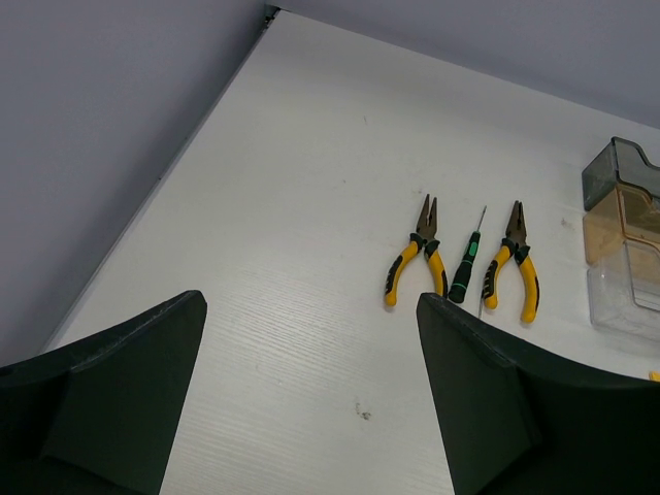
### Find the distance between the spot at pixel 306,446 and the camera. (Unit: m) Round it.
Roughly 0.35 metres.

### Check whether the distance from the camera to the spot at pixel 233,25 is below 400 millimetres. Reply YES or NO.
NO.

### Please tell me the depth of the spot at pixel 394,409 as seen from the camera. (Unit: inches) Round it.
Roughly 15 inches.

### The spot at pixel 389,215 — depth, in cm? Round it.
Roughly 48 centimetres.

